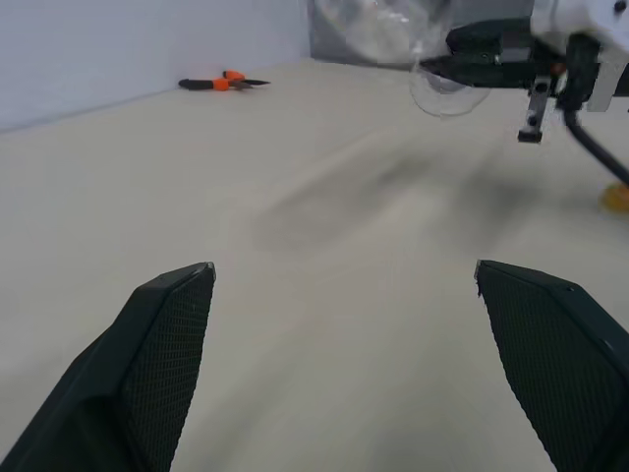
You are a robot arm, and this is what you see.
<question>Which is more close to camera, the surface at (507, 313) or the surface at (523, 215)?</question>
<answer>The surface at (507, 313).</answer>
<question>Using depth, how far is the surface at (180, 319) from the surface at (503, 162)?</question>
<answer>About 0.392 m.</answer>
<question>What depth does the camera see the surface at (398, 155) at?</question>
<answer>About 0.415 m.</answer>
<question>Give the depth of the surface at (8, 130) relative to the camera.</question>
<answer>About 0.523 m.</answer>
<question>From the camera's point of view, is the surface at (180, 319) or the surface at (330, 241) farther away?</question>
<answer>The surface at (330, 241).</answer>
